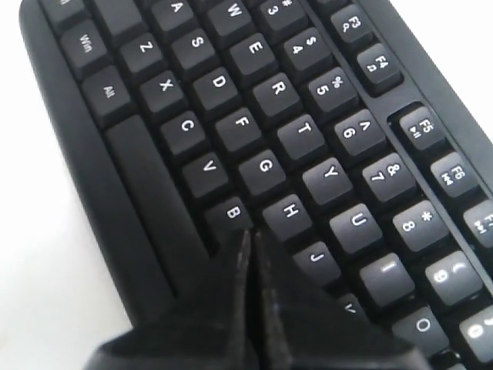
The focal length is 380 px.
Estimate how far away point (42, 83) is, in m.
0.16
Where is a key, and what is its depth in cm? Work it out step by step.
Pixel: (110, 102)
Edge pixels: (96, 74), (119, 121)
Apparent size = sqrt((119 - 96)^2 + (121 - 74)^2) = 52 px
Actual size ≈ 2.2 cm
Distance from the camera = focal length * actual size / apparent size = 380 * 2.2 / 52 = 16.1 cm
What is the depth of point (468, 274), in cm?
12.3
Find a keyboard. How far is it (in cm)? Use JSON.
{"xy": [209, 119], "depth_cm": 14.7}
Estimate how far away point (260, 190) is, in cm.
13.7
